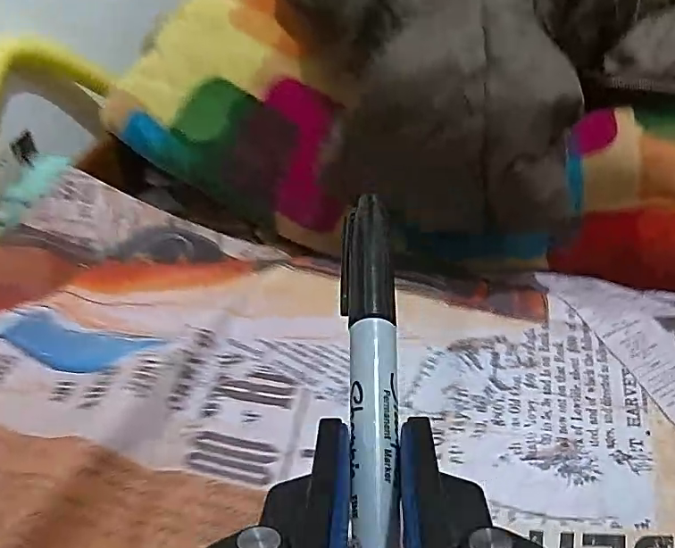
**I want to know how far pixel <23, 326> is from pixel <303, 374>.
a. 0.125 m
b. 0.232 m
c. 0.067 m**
b

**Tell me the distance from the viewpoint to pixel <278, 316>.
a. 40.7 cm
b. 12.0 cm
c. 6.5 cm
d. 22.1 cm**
a

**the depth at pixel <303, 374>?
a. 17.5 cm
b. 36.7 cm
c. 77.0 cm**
b

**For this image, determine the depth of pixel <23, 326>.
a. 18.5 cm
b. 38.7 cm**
b

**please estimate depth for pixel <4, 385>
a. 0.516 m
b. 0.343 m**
b

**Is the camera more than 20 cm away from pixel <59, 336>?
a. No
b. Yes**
b

